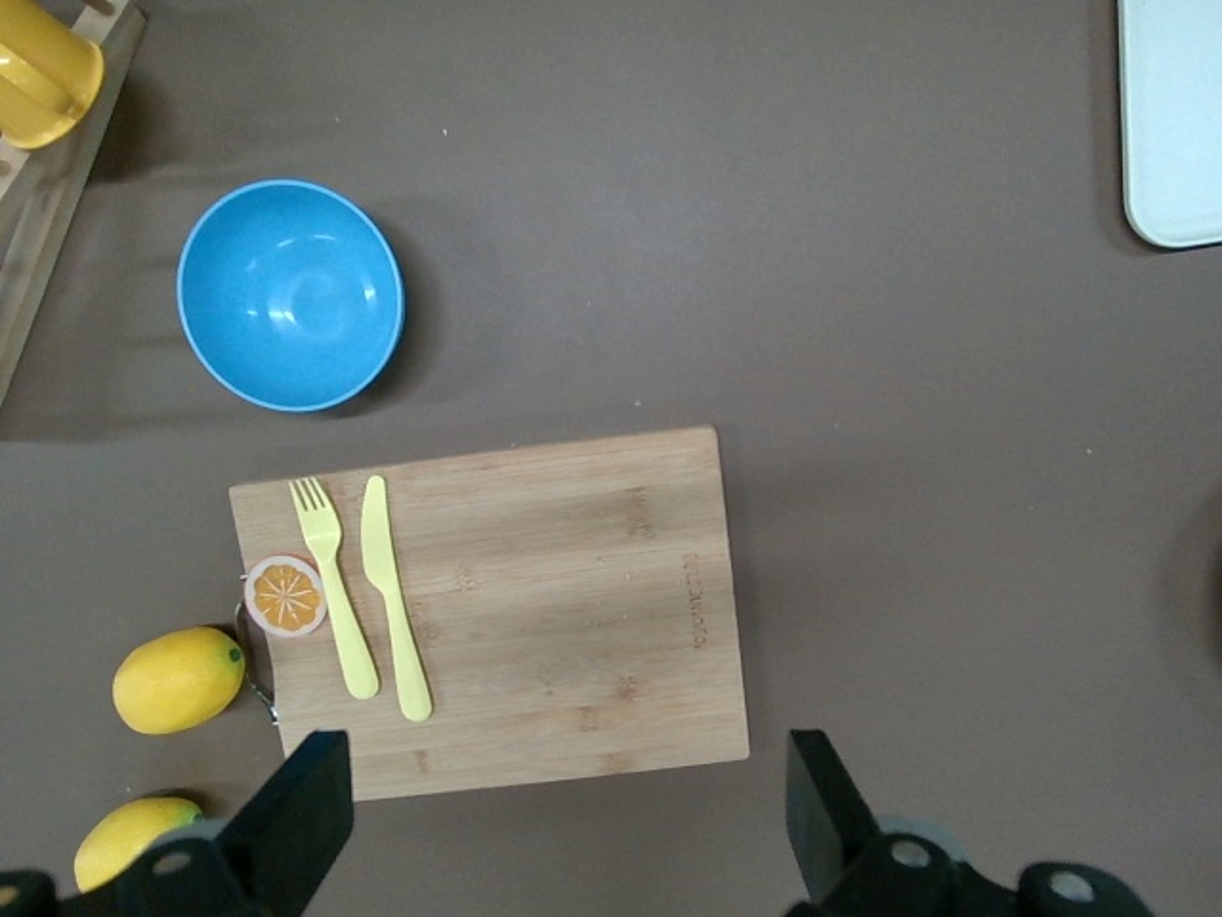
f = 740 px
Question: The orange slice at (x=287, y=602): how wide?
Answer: 55 millimeters

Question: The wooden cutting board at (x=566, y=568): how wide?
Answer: 323 millimeters

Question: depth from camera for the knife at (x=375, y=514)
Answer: 497 millimeters

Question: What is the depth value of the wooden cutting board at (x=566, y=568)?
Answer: 503 millimeters

